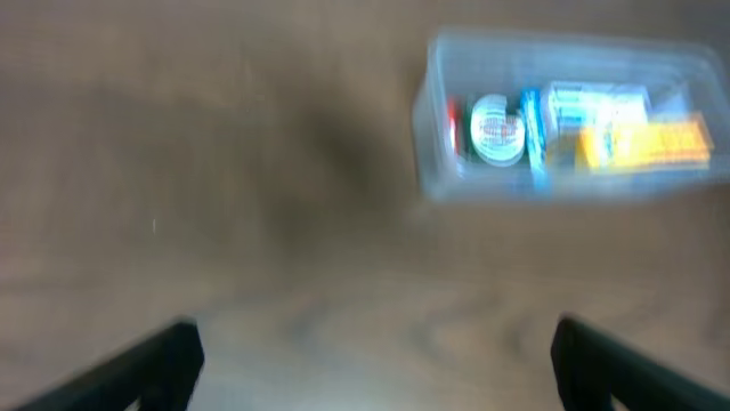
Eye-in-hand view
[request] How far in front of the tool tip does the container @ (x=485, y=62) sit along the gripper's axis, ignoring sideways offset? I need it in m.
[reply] 0.310
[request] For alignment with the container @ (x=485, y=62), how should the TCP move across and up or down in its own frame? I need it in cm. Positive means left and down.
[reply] (-11.3, -4.1)
